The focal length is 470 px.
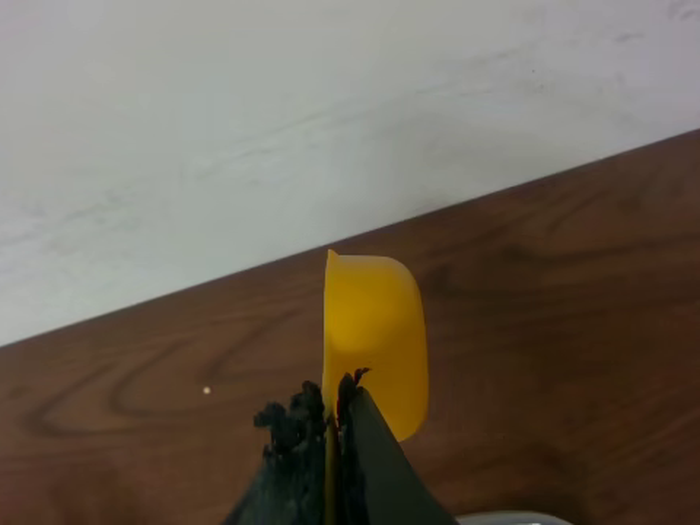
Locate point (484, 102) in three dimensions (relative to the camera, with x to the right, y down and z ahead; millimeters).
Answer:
(114, -136, 409)

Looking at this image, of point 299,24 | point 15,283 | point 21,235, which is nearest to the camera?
point 299,24

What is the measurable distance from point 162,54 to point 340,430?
320 millimetres

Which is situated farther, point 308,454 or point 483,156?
point 483,156

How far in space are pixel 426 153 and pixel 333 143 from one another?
3.56 inches

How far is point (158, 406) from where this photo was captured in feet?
1.433

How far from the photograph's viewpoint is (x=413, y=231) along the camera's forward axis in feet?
1.604

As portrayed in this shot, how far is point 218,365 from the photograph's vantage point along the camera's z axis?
447 millimetres

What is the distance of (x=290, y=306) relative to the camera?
1.531ft

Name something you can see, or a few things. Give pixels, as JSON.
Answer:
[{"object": "yellow plastic scoop", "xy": [375, 336]}]

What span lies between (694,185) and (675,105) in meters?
0.077

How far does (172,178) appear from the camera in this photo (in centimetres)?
39.5

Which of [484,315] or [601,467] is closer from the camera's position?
[601,467]

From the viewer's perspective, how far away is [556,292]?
0.420m

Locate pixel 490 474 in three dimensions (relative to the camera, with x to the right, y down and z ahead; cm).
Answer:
(10.1, 15.3, 34.8)

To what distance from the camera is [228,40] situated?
31.7 cm

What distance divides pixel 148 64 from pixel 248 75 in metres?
0.070

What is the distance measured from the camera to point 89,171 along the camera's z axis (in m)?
0.371
